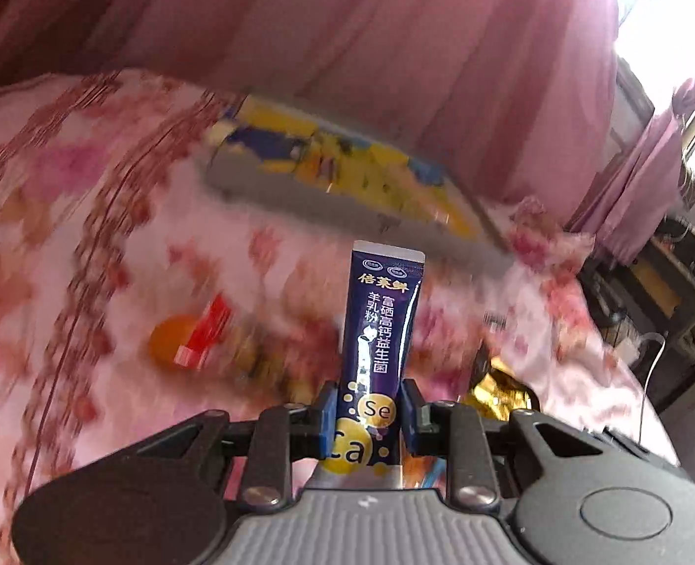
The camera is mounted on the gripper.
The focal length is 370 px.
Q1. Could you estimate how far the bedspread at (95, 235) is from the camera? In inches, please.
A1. Roughly 8.3 in.

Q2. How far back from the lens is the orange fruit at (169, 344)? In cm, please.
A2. Roughly 20.4 cm.

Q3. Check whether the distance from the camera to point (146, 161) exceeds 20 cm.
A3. Yes.

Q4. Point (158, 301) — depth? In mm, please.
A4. Roughly 229 mm.

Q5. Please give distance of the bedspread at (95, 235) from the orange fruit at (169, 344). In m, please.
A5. Roughly 0.098 m.

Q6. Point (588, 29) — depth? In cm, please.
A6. Roughly 37.9 cm.

